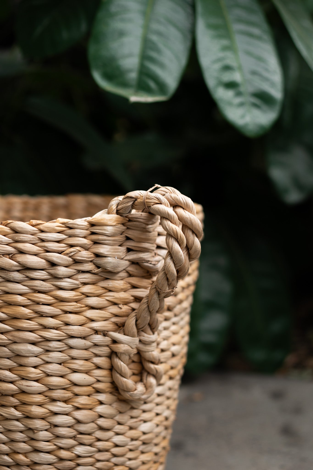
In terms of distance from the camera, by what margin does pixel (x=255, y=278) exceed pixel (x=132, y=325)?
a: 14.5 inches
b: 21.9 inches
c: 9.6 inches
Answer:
a
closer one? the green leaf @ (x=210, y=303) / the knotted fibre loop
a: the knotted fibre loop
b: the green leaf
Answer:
a
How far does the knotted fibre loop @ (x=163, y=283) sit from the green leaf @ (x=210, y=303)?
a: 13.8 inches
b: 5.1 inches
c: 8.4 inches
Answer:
a
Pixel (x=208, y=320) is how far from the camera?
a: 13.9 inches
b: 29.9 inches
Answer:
b
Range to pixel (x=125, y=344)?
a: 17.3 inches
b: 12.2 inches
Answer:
a
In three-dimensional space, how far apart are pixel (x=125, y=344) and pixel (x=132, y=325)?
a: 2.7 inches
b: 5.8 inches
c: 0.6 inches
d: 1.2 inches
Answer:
c
